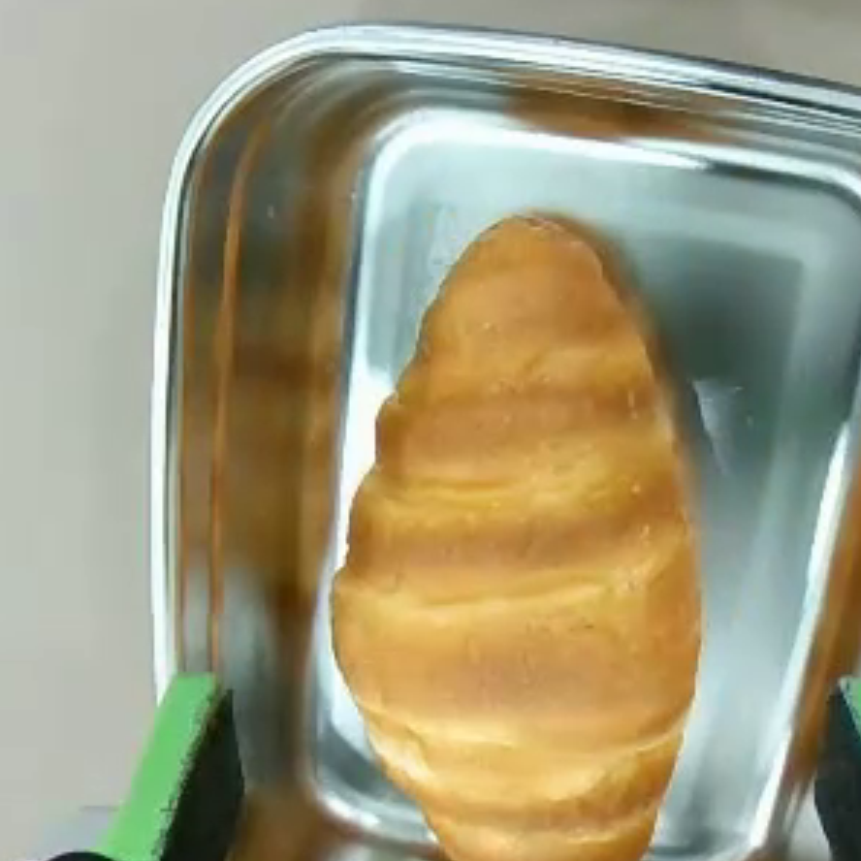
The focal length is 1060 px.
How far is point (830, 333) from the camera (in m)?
0.187
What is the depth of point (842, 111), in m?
0.128
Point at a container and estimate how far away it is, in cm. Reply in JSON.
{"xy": [845, 269], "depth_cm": 18.4}
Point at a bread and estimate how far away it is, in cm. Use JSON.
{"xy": [513, 597], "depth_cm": 16.7}
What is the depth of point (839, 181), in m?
0.179
